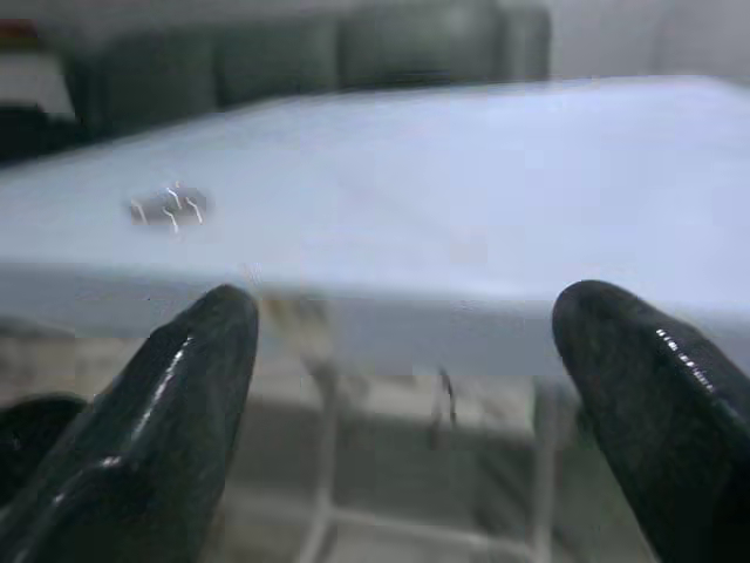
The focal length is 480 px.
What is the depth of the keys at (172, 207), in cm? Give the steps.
Real size ≈ 4.6 cm
Edges: (132, 218), (206, 199)
Apparent size = √((206 - 132)² + (218 - 199)²) = 76 px
Depth = focal length × real size / apparent size = 480 × 4.6 / 76 = 29.1 cm
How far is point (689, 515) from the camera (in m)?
0.063
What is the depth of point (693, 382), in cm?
6.3
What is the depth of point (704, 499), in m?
0.061
